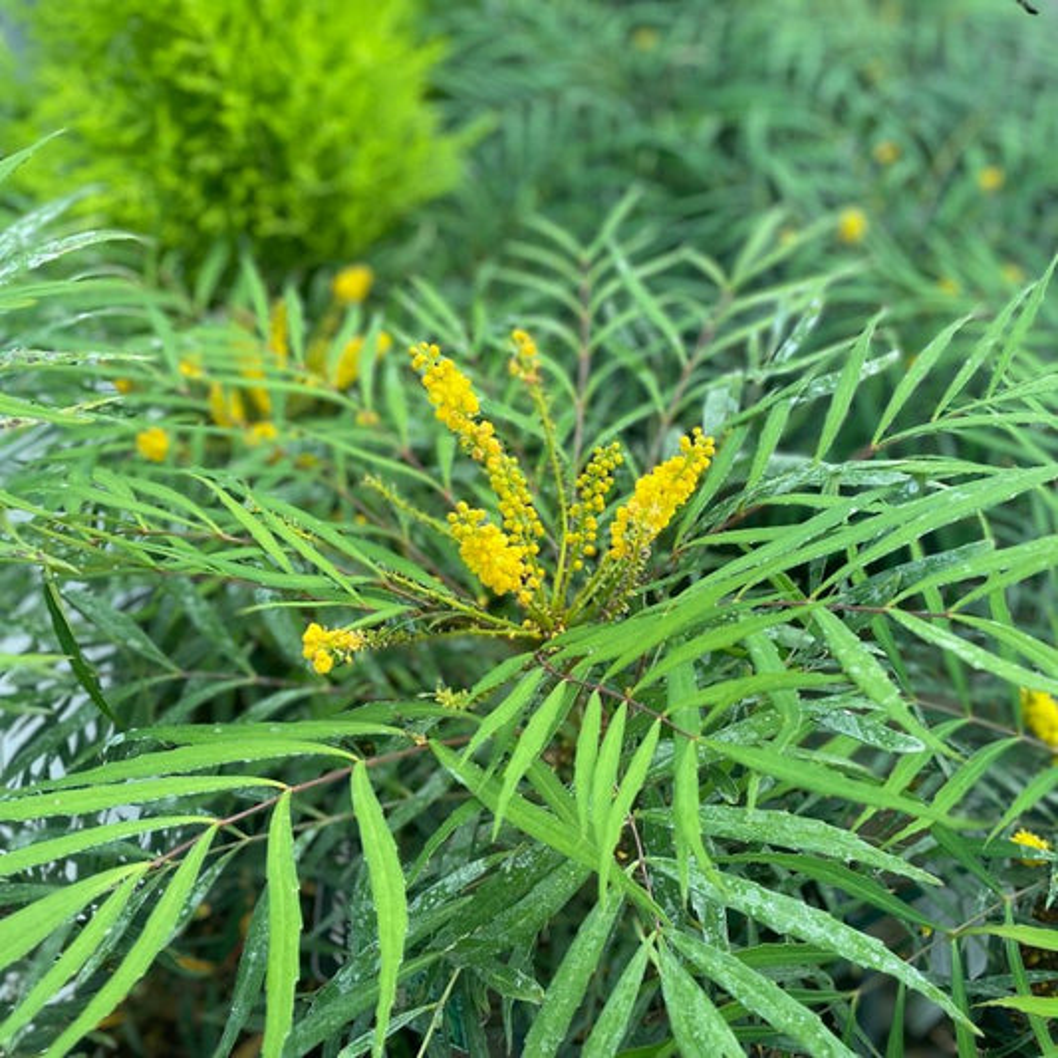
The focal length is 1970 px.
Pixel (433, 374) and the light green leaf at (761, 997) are 0.208 metres apart.
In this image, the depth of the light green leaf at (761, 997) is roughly 0.557 metres.
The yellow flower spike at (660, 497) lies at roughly 0.598 metres from the camera.
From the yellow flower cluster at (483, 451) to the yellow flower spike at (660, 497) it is 0.060 metres.
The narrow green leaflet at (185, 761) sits 0.574 metres from the camera.
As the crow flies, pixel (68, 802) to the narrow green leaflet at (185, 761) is 0.035 metres.
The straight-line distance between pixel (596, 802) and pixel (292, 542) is 0.132 metres.
